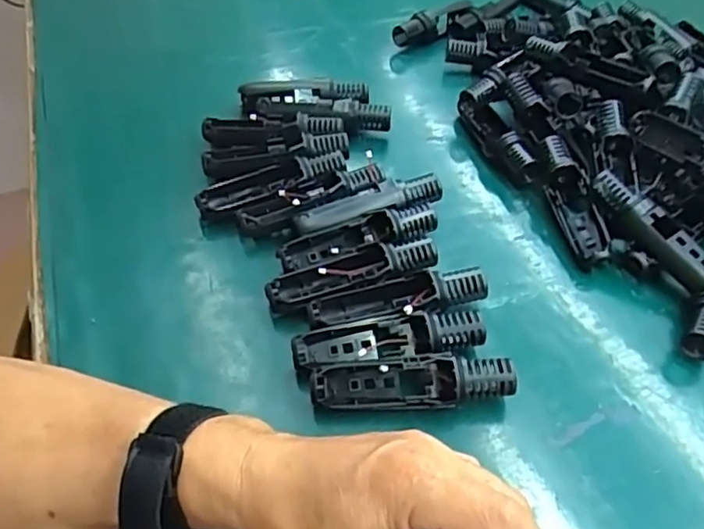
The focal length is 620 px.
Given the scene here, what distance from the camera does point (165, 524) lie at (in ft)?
0.90

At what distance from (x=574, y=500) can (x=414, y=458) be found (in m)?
0.15

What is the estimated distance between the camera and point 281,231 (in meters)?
0.48

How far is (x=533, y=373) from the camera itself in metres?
0.40

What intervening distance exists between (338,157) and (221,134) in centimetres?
11.1

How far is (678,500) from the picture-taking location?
0.34 meters

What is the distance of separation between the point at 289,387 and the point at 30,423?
154 millimetres

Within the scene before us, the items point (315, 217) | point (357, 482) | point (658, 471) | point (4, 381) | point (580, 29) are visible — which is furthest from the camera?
point (580, 29)

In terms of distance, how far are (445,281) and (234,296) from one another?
0.15m

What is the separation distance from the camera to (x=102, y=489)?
284 millimetres

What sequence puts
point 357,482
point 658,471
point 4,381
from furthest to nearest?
point 658,471 → point 4,381 → point 357,482

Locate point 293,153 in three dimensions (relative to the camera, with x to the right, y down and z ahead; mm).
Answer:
(-48, -91, 507)

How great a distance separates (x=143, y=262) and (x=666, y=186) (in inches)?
17.02

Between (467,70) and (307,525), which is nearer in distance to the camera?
(307,525)

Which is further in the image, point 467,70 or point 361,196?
point 467,70

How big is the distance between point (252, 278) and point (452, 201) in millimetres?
178

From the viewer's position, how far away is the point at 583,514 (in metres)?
0.34

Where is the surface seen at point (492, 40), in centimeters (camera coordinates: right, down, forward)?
(14.7, -23.3, 64.6)

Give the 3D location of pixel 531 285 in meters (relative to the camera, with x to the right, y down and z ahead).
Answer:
(0.130, 0.015, 0.449)

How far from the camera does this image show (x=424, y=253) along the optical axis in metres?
0.44

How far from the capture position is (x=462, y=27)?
0.69 m

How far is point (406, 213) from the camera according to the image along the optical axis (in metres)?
0.46

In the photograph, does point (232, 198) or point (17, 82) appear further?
point (17, 82)
